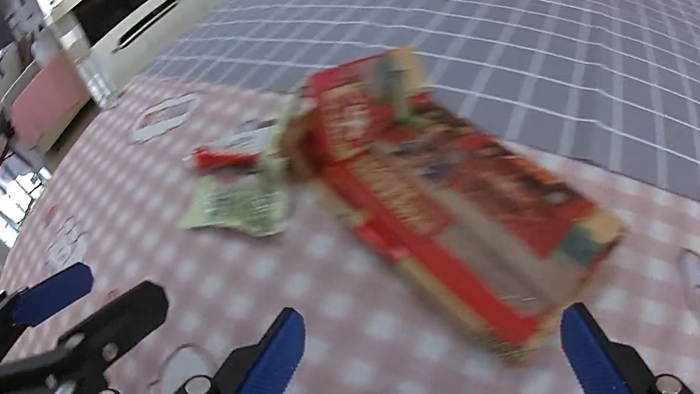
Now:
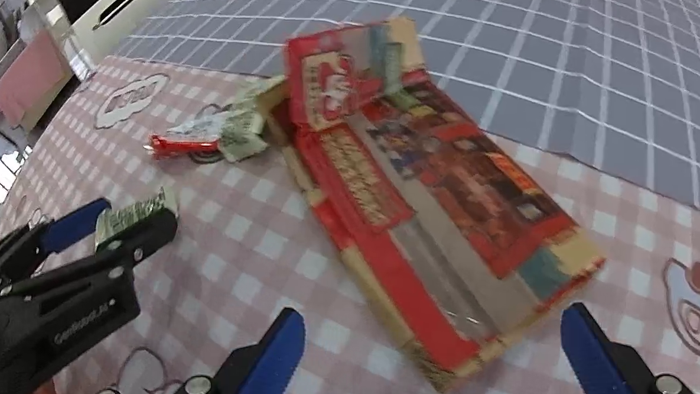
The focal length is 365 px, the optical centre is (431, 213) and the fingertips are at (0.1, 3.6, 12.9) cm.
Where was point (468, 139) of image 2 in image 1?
[486, 147]
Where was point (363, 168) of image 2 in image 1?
[397, 187]
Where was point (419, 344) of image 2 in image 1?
[480, 325]
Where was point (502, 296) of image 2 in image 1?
[546, 273]
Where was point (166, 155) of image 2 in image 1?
[209, 167]
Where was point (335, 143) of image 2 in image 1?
[365, 168]
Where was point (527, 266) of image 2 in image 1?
[564, 243]
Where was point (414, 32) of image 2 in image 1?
[429, 58]
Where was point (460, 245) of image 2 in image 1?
[501, 236]
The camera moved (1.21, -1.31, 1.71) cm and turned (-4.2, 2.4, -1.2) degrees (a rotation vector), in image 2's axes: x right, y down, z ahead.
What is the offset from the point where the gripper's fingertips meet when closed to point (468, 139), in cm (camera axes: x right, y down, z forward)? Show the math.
Match in image 1: (486, 147)
Lens distortion: too large to triangulate
Estimated depth ≈ 17.4 cm
Right of the camera = (x − centre x) × depth ÷ focal length = (468 − 431) × 17.4 ÷ 365 = 1.8 cm
Down from the camera = (y − centre y) × depth ÷ focal length = (139 − 213) × 17.4 ÷ 365 = -3.5 cm
From the fingertips = (right, down, depth) − fingertips = (1.8, -3.5, 17.4) − (0.1, 3.6, 12.9) = (1.7, -7.1, 4.5) cm
Would the fingertips close on that exact spot? no
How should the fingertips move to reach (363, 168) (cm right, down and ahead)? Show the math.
Match in image 1: (397, 187)
Lens distortion: too large to triangulate
Estimated depth ≈ 16.8 cm
Right of the camera = (x − centre x) × depth ÷ focal length = (363 − 431) × 16.8 ÷ 365 = -3.1 cm
Down from the camera = (y − centre y) × depth ÷ focal length = (168 − 213) × 16.8 ÷ 365 = -2.1 cm
From the fingertips = (right, down, depth) − fingertips = (-3.1, -2.1, 16.8) − (0.1, 3.6, 12.9) = (-3.2, -5.7, 3.9) cm
Would the fingertips close on that exact spot? no
